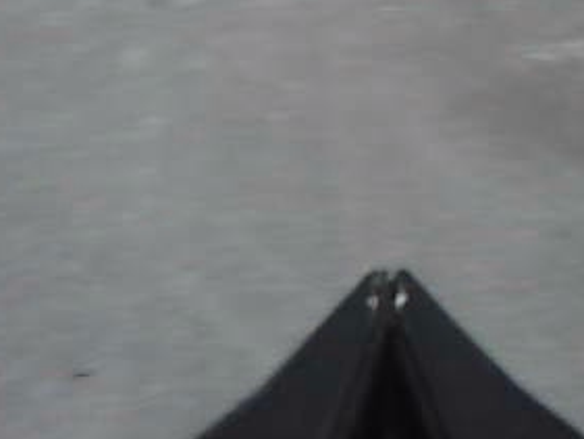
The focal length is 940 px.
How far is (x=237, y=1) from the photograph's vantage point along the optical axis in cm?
49.4

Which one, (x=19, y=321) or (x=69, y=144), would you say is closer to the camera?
(x=19, y=321)

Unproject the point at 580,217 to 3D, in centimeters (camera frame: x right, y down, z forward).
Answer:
(10.6, 0.0, 34.1)

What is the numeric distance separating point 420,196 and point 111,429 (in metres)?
0.140

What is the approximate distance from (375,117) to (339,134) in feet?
0.064

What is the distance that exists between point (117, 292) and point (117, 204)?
0.048 meters

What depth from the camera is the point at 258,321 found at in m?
0.310

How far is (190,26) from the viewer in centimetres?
47.5

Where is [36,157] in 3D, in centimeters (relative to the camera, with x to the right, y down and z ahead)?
(-10.1, -2.6, 38.9)

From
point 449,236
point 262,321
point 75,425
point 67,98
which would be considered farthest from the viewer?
point 67,98

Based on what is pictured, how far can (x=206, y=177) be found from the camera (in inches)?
14.64

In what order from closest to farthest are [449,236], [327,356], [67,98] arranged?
[327,356] < [449,236] < [67,98]

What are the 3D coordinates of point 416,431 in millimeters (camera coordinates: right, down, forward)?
(13, 22, 101)

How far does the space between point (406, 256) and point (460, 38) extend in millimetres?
166

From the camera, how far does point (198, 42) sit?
46.0 centimetres

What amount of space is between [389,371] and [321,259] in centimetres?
21.6

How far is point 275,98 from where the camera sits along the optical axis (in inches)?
16.39

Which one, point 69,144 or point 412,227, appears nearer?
point 412,227

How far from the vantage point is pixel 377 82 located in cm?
42.4

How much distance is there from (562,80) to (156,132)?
181 mm

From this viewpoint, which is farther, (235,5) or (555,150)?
(235,5)

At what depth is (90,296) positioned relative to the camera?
32.3cm

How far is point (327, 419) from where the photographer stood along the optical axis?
0.092 meters
